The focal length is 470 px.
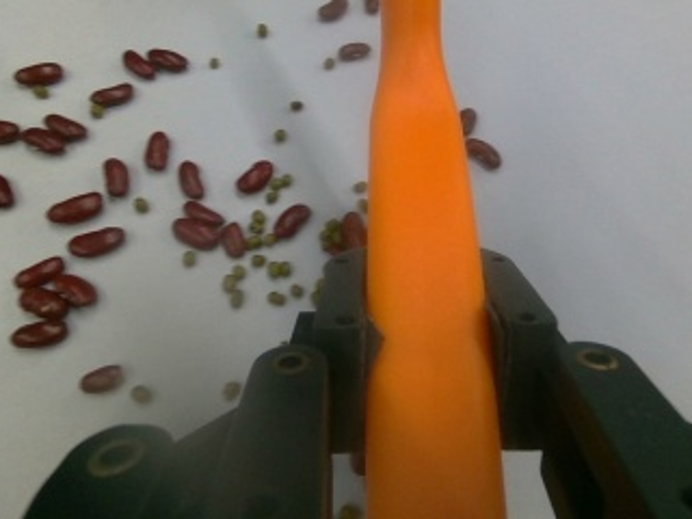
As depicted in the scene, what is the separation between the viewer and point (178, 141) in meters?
0.182

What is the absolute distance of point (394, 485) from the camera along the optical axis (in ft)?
0.229

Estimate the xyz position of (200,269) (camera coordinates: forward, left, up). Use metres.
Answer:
(0.159, 0.048, -0.003)

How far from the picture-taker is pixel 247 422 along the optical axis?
5.9 centimetres

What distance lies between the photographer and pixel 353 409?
76mm

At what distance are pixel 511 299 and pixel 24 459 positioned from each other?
0.134 metres

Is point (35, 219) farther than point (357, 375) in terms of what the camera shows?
Yes

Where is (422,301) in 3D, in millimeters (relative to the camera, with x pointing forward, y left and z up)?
(79, -13, -7)

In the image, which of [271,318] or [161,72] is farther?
[161,72]

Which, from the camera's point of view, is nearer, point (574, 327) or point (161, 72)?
point (574, 327)

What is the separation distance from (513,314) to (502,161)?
0.439 feet

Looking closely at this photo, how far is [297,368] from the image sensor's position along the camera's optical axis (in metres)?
0.070

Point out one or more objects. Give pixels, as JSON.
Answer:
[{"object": "small brush", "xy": [420, 195]}]

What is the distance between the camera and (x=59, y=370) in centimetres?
14.1

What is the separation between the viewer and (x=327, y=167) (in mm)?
183

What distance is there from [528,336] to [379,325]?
0.081 feet

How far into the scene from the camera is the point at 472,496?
67mm

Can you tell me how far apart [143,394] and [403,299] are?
9.7 centimetres
